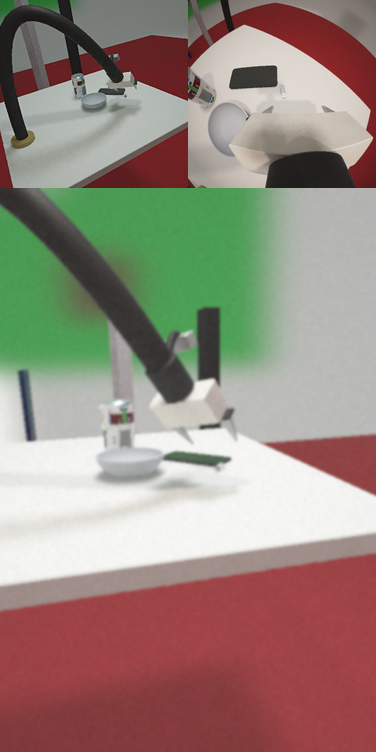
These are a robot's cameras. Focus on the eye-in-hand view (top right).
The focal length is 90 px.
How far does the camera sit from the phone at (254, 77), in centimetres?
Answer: 23.3 centimetres.
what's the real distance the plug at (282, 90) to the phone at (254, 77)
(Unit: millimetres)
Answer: 89 millimetres.
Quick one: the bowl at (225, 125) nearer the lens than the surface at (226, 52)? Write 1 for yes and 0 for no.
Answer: 1
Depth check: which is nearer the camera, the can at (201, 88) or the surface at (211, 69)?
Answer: The can at (201, 88).
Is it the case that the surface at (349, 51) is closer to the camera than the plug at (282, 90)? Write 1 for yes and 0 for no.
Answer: 0
